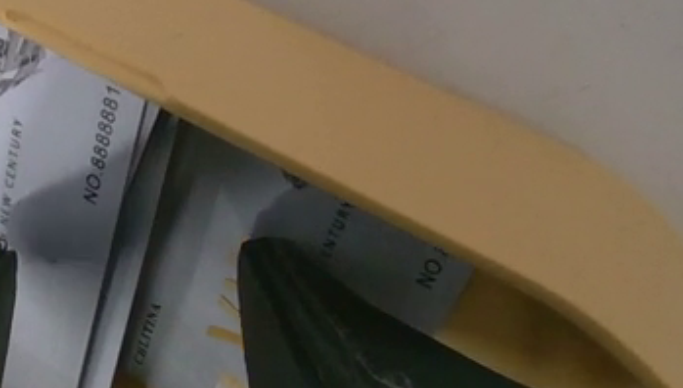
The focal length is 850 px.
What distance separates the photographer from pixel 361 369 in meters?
0.089

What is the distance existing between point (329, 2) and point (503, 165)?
3.9 cm

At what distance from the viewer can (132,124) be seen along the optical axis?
12.8 centimetres

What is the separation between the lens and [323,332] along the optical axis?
9.9 centimetres

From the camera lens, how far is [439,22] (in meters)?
0.130

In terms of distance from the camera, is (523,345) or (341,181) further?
(523,345)

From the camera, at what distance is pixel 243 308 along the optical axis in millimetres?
145

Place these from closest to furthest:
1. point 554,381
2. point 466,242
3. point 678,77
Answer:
point 466,242, point 678,77, point 554,381

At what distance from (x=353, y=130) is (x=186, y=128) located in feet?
0.154

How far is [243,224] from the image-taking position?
0.152 metres

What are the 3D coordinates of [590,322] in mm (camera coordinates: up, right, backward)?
(-13, 24, -95)

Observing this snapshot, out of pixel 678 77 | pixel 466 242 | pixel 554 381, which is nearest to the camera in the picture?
pixel 466 242

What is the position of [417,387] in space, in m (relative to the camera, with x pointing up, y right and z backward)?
(-0.018, 0.007, -0.085)

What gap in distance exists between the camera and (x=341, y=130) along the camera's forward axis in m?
0.107

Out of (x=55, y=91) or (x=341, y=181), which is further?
(x=55, y=91)

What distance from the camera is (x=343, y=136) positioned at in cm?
10.6

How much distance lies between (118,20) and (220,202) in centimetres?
5.0

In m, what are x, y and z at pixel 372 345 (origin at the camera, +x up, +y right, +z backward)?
(-0.016, 0.003, -0.096)

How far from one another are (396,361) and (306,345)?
0.013 m

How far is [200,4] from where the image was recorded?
4.82 inches

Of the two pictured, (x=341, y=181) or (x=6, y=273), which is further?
(x=6, y=273)

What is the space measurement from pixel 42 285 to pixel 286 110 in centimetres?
7.0

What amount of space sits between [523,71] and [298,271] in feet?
0.142
